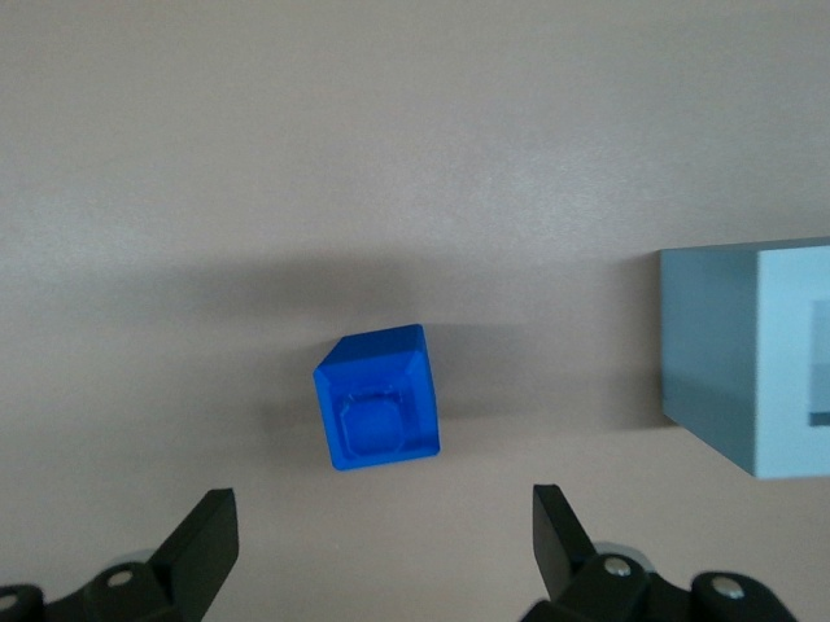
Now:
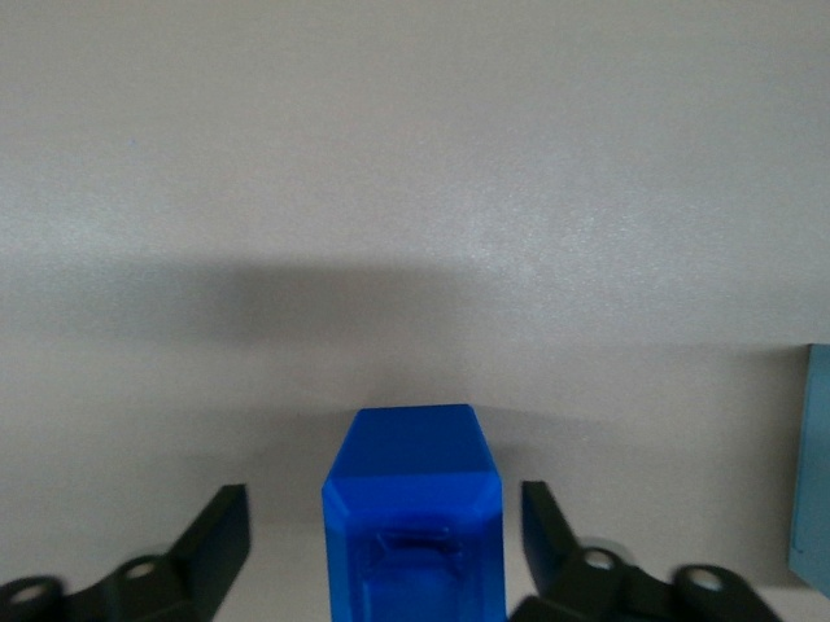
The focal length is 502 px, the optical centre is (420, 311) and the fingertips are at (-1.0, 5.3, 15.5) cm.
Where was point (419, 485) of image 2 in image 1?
[373, 363]
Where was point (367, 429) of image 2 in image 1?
[345, 344]
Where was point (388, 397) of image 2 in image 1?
[361, 326]
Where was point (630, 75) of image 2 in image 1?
[505, 68]
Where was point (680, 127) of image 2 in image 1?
[546, 102]
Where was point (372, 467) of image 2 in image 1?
[345, 359]
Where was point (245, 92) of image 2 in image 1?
[228, 118]
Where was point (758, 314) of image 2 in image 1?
[620, 233]
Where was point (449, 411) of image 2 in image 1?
[403, 328]
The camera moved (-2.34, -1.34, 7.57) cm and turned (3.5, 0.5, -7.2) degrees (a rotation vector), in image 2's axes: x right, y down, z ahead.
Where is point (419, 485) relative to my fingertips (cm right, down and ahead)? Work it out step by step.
Match in image 1: (373, 363)
Lens distortion: small
Corrected for the turn = (373, 363) rotated by (-3.5, -0.5, 7.2) degrees = (360, 388)
Disparity in y = 388 - 485 = -97 px
Pixels from centre = 388 - 311 = 77 px
Depth = (focal length * move down - pixels from centre * move ahead) / disparity = (502 * (-1.34) - 77 * 7.57) / (-97) = (-672.68 - 582.89) / (-97) = -1255.57 / (-97) = 12.9 cm
Right of the camera = (x - centre x) * depth / focal length = (419 - 420) * 12.9 / 502 = 0.0 cm
Down from the camera = (y - centre y) * depth / focal length = (485 - 311) * 12.9 / 502 = 4.5 cm
From the fingertips = (right, down, depth) - fingertips = (0.0, 4.5, 12.9) - (-1.0, 5.3, 15.5) = (1.0, -0.8, -2.6) cm
If I closed now, would that point be between the fingertips? maybe
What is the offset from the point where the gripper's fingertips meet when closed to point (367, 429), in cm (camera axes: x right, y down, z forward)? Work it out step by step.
Match in image 1: (345, 344)
Lens distortion: small
Corrected for the turn = (345, 344) rotated by (-3.5, -0.5, 7.2) degrees = (335, 365)
Disparity in y = 365 - 429 = -64 px
Pixels from centre = 365 - 311 = 54 px
Depth = (focal length * move down - pixels from centre * move ahead) / disparity = (502 * (-1.34) - 54 * 7.57) / (-64) = (-672.68 - 408.78) / (-64) = -1081.46 / (-64) = 16.9 cm
Right of the camera = (x - centre x) * depth / focal length = (367 - 420) * 16.9 / 502 = -1.8 cm
Down from the camera = (y - centre y) * depth / focal length = (429 - 311) * 16.9 / 502 = 4.0 cm
From the fingertips = (right, down, depth) - fingertips = (-1.8, 4.0, 16.9) - (-1.0, 5.3, 15.5) = (-0.8, -1.3, 1.4) cm
If I closed now, would that point be between the fingertips? no
